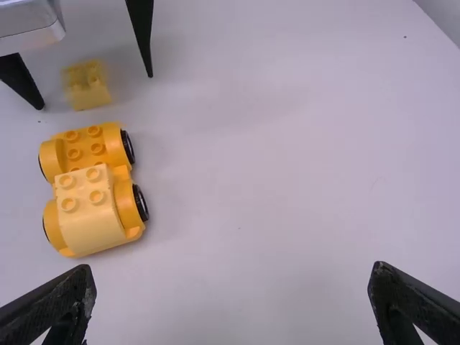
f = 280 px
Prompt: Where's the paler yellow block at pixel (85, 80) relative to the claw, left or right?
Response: left

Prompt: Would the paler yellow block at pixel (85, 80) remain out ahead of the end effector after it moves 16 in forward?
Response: No.

